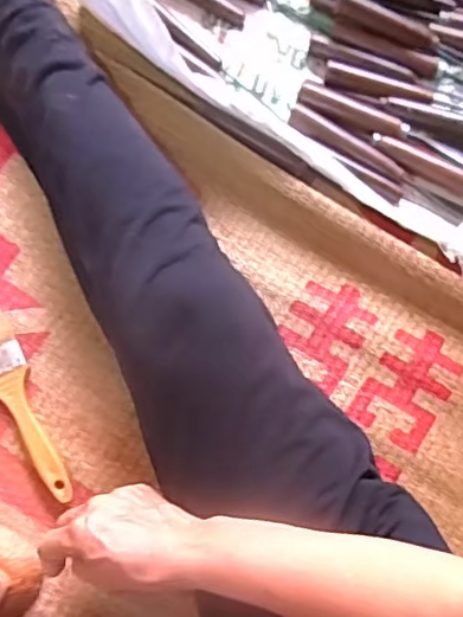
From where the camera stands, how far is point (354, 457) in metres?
0.477

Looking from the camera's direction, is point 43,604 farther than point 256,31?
No

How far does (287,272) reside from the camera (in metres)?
0.620

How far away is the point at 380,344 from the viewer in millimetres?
597

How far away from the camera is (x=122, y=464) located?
1.916 ft

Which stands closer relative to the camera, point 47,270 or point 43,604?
point 43,604

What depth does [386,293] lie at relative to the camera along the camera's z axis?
610 millimetres

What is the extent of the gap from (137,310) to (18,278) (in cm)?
18.2

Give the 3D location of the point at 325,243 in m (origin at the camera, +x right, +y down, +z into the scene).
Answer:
(0.090, -0.058, 0.615)

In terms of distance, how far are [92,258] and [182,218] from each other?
0.255ft

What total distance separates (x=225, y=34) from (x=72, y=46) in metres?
0.148

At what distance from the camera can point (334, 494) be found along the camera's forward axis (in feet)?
1.492

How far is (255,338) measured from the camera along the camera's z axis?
0.484 metres

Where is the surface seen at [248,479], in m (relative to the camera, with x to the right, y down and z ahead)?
(0.014, 0.121, 0.465)

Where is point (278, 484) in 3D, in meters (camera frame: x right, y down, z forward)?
(0.035, 0.124, 0.458)

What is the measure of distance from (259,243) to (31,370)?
0.754ft

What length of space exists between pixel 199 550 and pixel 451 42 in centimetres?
52.9

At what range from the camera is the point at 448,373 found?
0.582m

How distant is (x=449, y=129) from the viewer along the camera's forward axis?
2.075 ft

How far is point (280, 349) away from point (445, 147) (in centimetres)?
28.3

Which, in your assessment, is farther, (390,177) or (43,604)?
(390,177)
